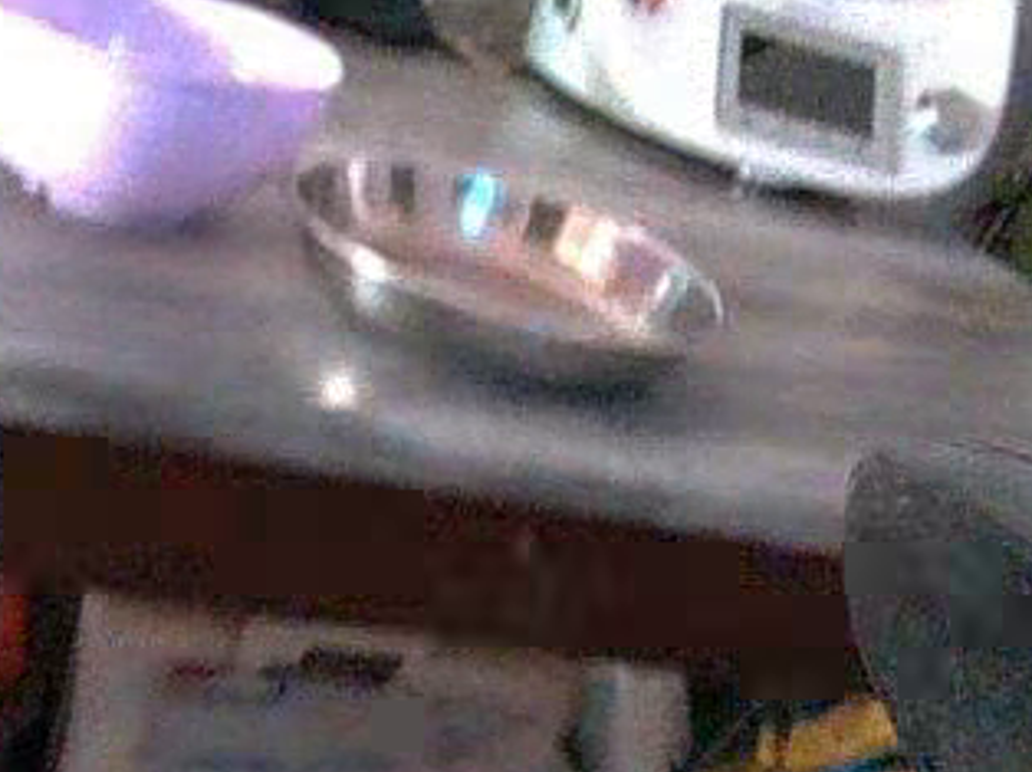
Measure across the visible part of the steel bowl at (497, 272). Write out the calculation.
Actual size ≈ 14.5 cm
Edge pixels: (301, 205), (699, 341)
Apparent size = √((699 − 301)² + (341 − 205)²) = 421 px
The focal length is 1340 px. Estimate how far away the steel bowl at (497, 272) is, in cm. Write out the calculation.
Depth = focal length × actual size ÷ apparent size = 1340 × 14.5 ÷ 421 = 46.2 cm
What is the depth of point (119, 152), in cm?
42.5
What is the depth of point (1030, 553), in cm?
8.3
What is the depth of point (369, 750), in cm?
93.5
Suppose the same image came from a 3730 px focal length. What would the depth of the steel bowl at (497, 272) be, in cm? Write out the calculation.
Depth = focal length × actual size ÷ apparent size = 3730 × 14.5 ÷ 421 = 128.5 cm
